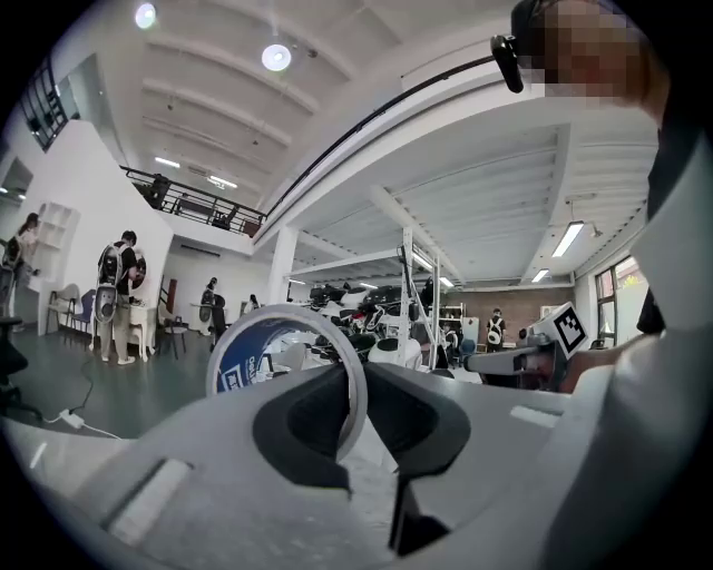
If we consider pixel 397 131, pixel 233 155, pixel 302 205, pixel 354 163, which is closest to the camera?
pixel 397 131

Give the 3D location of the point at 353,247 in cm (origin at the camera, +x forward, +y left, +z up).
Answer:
(400.3, 5.1, 83.8)

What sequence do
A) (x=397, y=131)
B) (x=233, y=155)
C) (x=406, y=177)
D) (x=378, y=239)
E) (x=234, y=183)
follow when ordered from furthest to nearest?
1. (x=234, y=183)
2. (x=233, y=155)
3. (x=378, y=239)
4. (x=406, y=177)
5. (x=397, y=131)

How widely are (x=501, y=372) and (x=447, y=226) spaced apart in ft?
9.569

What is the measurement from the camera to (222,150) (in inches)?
165.17

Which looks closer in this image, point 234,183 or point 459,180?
point 459,180

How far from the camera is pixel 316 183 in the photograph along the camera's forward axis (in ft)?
6.511

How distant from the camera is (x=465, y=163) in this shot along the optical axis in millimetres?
1312

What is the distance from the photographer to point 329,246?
12.570 feet

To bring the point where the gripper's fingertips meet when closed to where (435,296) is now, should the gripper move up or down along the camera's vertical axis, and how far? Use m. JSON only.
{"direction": "down", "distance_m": 0.072}

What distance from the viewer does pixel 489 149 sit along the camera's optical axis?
1072mm

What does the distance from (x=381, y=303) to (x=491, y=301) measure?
5.027 meters

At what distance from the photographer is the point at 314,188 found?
6.526ft

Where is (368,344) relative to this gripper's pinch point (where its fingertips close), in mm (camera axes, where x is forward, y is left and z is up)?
(1269, -97, -478)

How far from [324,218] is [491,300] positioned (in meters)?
5.151

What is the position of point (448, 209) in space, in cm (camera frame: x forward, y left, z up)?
(210.7, -131.4, 103.2)

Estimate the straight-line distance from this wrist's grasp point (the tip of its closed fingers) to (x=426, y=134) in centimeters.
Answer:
146.5

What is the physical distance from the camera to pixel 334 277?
2.308 m

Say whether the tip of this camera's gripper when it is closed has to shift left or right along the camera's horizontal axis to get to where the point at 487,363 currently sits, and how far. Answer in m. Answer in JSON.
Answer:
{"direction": "right", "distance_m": 0.172}

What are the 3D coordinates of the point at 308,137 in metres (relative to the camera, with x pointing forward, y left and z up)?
(3.883, 1.382, 4.205)

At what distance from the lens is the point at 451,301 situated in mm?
5047

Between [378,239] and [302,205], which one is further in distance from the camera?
[378,239]

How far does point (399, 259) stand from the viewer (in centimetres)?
103.1

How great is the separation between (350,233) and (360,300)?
2245 millimetres

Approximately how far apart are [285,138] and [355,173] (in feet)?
16.967

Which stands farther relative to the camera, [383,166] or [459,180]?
[459,180]

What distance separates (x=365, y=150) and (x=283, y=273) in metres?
2.022
